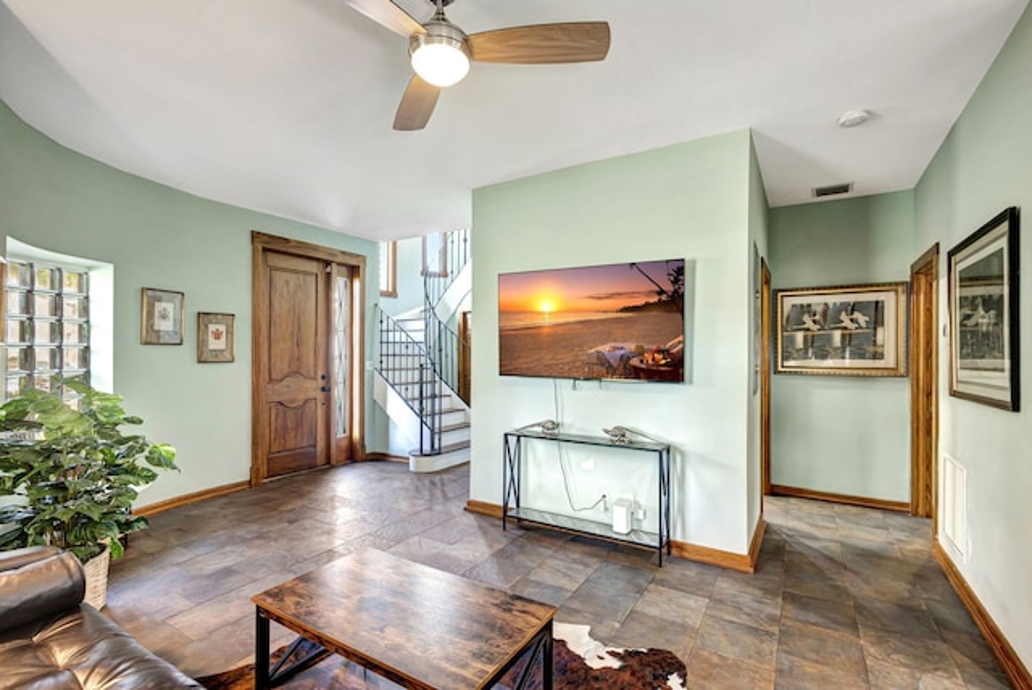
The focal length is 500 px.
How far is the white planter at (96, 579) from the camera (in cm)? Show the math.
Endpoints: (105, 549), (99, 610)
True size ≈ 31.2 cm
Size in pixels = sqrt((105 - 99)^2 + (610 - 549)^2) = 61 px
Distance = focal length * true size / size in pixels = 500 * 31.2 / 61 = 255.7 cm
